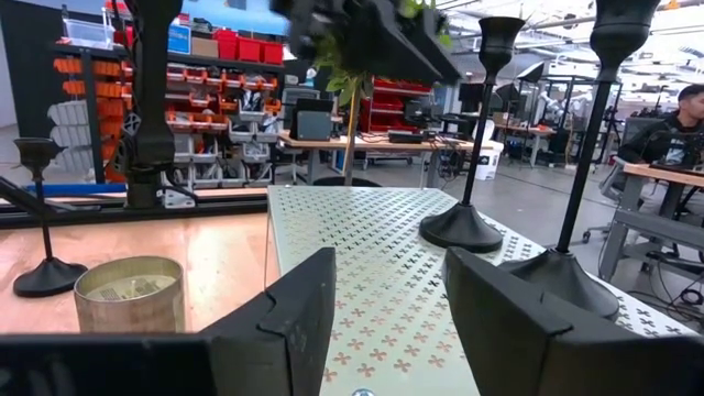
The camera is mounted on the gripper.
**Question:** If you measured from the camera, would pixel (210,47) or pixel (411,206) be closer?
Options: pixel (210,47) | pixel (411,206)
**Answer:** pixel (411,206)

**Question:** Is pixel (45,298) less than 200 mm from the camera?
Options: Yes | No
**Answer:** No

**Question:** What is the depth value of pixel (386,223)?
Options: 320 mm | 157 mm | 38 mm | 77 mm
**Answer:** 320 mm

